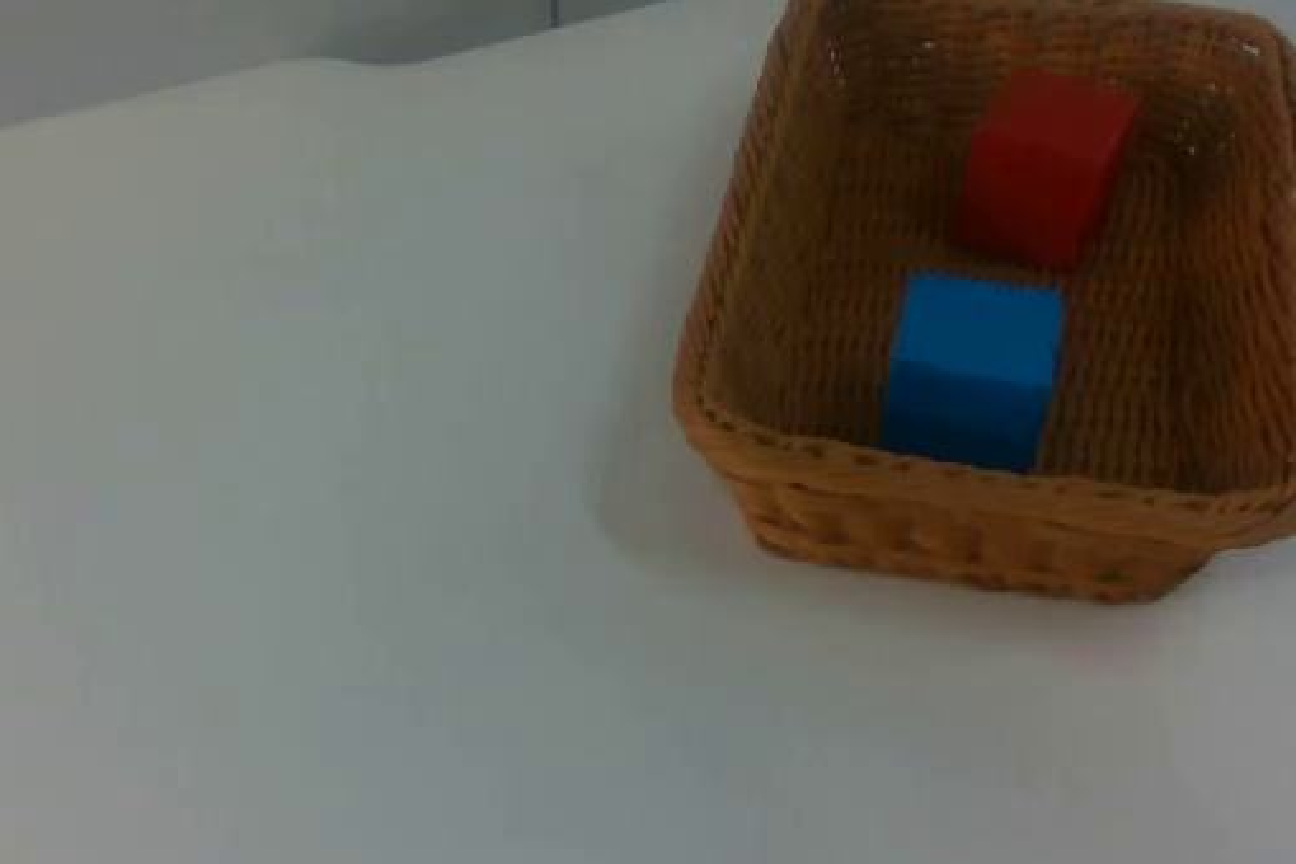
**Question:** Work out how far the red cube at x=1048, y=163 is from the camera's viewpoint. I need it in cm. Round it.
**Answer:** 56 centimetres

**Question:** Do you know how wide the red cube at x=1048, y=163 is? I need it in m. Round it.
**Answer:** 0.05 metres

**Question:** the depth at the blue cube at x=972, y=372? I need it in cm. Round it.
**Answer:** 48 centimetres

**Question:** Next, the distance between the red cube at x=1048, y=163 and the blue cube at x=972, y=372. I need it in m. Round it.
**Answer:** 0.13 metres

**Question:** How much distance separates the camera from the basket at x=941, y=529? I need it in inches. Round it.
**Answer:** 19 inches

